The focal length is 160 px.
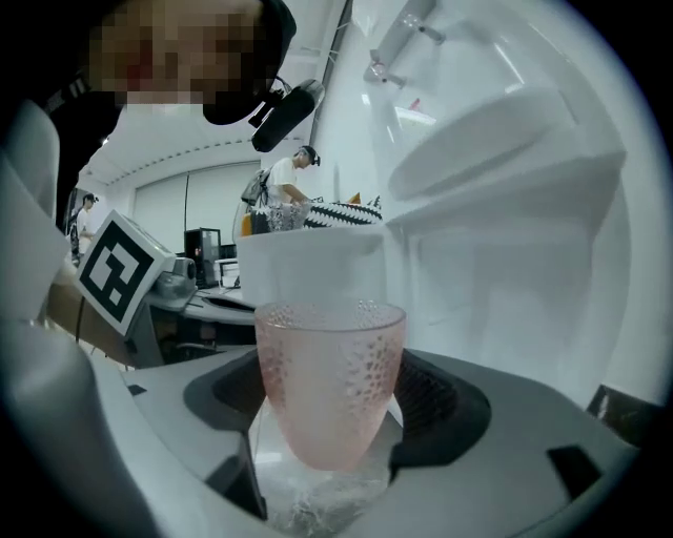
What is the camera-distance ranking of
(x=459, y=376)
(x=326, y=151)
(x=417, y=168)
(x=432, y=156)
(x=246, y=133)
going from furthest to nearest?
(x=246, y=133)
(x=326, y=151)
(x=417, y=168)
(x=432, y=156)
(x=459, y=376)

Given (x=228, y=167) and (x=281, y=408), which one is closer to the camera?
(x=281, y=408)

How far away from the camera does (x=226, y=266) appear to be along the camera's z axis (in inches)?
84.64

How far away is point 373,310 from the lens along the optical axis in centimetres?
9.8

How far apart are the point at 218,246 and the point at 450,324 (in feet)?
10.881

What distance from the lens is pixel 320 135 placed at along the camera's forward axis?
6.811ft

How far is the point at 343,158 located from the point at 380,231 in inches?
58.04

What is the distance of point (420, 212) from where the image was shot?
7.56 inches

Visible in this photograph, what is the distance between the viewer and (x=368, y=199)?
100.0 centimetres

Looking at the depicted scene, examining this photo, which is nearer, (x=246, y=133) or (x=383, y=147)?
(x=383, y=147)

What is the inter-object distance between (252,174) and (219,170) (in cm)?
79.8

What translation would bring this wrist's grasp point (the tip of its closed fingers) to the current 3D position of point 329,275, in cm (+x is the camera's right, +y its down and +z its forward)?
(-0.7, -4.4, 19.4)

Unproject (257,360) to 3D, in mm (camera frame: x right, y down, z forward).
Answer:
(-40, 45, 68)

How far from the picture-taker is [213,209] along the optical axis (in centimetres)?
261.2

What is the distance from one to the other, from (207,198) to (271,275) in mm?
3709

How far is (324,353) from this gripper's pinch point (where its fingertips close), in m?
0.059

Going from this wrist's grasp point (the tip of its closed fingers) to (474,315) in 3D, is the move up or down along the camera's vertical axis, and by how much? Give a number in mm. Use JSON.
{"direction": "down", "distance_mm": 44}

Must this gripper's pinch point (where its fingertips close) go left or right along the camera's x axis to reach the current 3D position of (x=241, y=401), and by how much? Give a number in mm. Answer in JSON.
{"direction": "left", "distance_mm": 37}

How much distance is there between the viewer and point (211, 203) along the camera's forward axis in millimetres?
2591

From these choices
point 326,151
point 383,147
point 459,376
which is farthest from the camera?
point 326,151

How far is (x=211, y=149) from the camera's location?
91.01 inches

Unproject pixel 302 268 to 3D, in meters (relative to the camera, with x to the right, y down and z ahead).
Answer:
(-0.067, -0.005, 0.300)

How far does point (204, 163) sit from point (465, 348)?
14.468 ft

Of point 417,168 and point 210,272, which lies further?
point 210,272

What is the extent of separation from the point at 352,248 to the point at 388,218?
0.084 meters

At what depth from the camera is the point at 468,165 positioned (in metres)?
0.101

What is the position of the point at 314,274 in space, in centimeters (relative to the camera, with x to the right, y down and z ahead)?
(-4.3, 0.8, 30.1)
